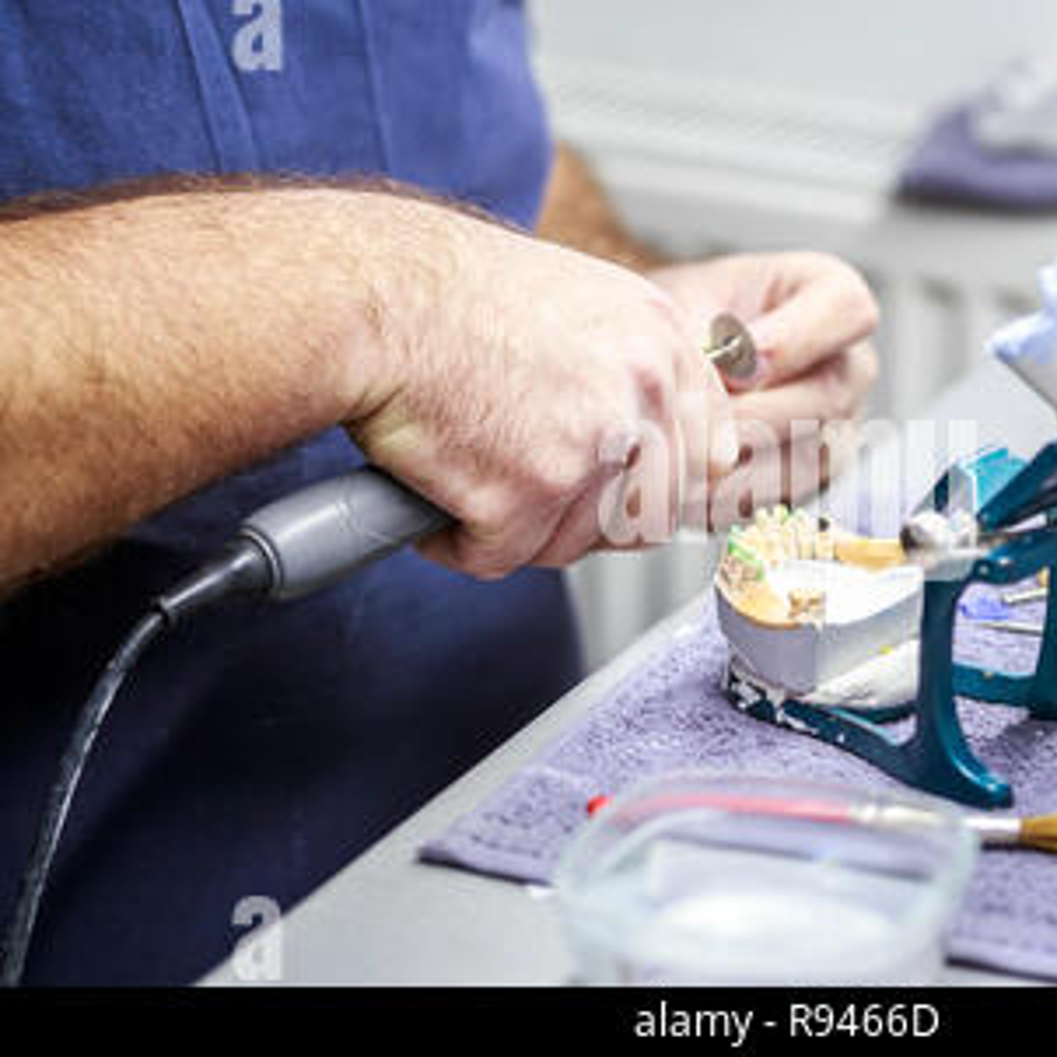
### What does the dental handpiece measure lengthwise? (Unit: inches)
The estimated length of the dental handpiece is 6.6 inches.

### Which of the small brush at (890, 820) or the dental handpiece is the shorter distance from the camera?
In the comparison between the small brush at (890, 820) and the dental handpiece, the closer to the camera is the small brush.

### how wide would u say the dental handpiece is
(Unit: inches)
The width of the dental handpiece is 0.9 inches.

